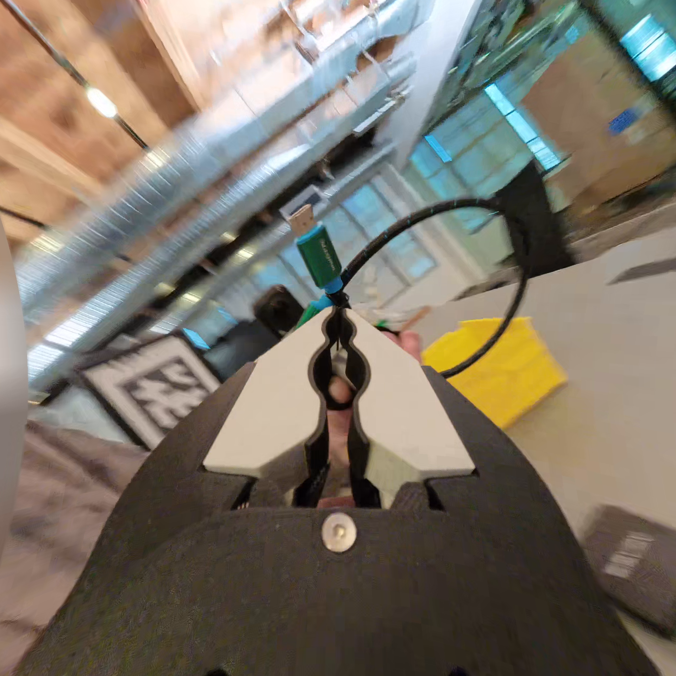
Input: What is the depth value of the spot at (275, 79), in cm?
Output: Around 245.3 cm
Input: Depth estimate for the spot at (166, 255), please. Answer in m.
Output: Around 3.116 m
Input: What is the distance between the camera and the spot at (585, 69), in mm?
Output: Around 2554 mm
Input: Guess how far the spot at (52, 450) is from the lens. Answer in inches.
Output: Around 11.1 in
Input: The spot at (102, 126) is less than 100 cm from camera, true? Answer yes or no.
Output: No
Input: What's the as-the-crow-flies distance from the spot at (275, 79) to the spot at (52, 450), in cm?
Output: Around 320.9 cm
